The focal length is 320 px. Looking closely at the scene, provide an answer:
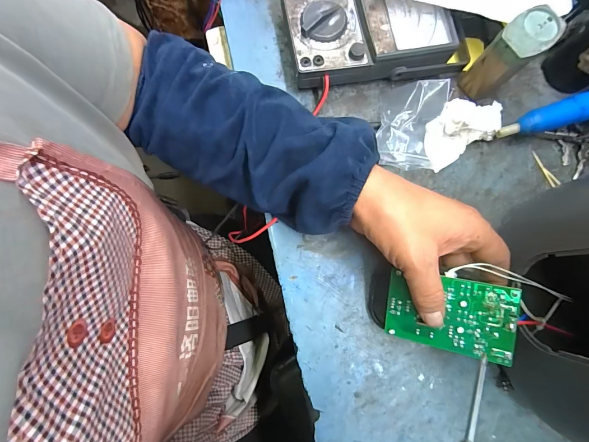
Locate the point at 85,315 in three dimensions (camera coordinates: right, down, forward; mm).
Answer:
(-133, 60, 201)

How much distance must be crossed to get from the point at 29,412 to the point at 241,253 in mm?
404

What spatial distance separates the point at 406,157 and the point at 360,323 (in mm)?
169

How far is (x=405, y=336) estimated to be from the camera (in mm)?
277

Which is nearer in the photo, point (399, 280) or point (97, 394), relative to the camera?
point (97, 394)

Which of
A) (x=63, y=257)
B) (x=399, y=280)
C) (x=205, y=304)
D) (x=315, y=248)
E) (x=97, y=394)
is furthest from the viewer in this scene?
(x=205, y=304)

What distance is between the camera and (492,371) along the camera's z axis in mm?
305

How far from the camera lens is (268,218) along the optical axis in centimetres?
32.7

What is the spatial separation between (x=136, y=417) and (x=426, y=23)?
1.472 feet

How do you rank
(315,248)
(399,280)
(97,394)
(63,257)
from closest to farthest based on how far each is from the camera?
(63,257) < (97,394) < (399,280) < (315,248)

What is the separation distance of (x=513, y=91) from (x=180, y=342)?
17.73 inches

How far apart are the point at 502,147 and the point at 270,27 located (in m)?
0.295

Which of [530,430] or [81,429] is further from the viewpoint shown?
[530,430]

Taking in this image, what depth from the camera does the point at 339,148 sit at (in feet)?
0.762

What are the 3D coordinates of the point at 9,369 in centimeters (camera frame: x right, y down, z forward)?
(-14.9, 7.8, 16.6)

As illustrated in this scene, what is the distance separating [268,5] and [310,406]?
43.8 centimetres

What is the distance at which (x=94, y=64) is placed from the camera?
0.240 m

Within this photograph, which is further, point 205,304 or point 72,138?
point 205,304

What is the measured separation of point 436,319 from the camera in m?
0.254

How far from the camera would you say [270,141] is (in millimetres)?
259

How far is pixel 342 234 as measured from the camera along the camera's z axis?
1.062 ft

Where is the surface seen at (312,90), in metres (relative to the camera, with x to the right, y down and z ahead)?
(0.020, -0.144, 0.349)

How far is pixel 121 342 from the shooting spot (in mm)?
238
